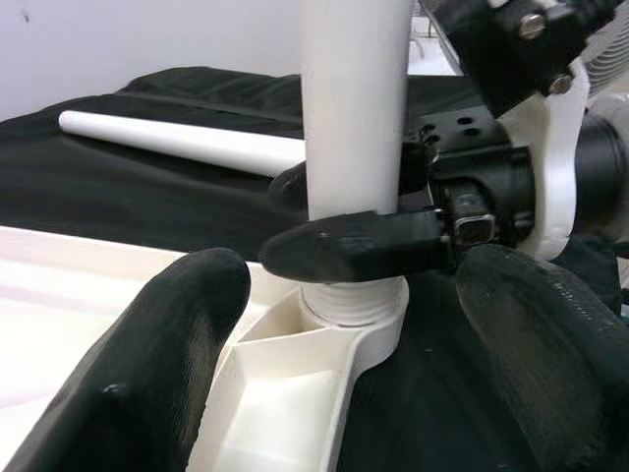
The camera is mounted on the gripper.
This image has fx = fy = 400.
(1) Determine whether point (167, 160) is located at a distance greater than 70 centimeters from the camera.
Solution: No.
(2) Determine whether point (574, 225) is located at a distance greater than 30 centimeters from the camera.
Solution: No.
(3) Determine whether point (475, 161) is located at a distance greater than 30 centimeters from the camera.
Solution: No.
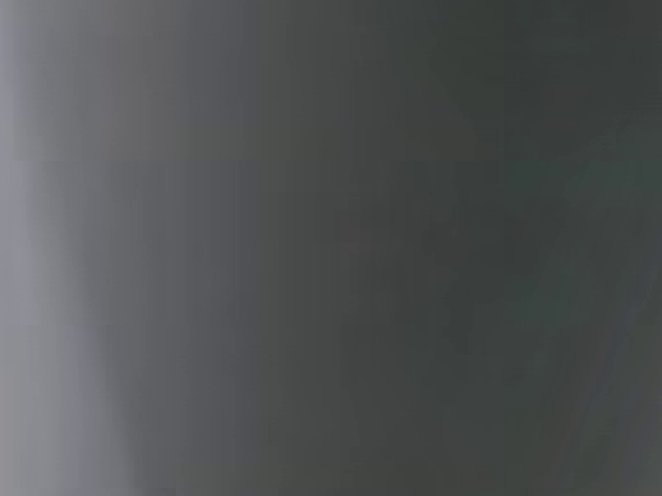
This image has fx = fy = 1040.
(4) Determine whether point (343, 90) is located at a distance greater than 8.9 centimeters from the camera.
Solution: No.
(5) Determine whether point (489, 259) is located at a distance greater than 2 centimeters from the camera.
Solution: Yes.
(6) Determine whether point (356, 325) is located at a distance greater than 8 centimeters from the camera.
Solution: No.
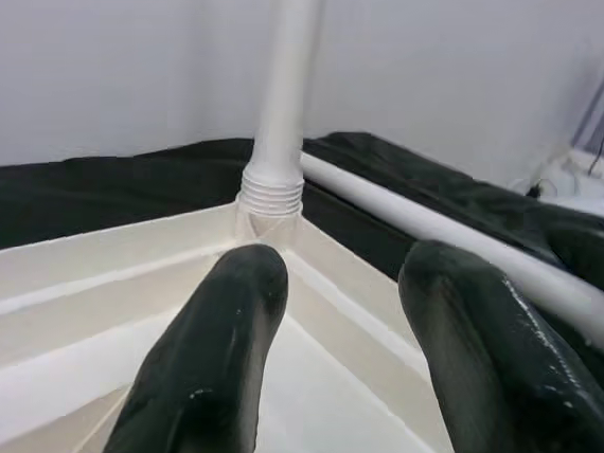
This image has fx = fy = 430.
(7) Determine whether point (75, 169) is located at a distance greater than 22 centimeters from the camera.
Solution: Yes.
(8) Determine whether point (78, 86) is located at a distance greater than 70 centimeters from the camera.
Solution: No.
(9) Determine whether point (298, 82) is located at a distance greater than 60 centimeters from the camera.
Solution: No.
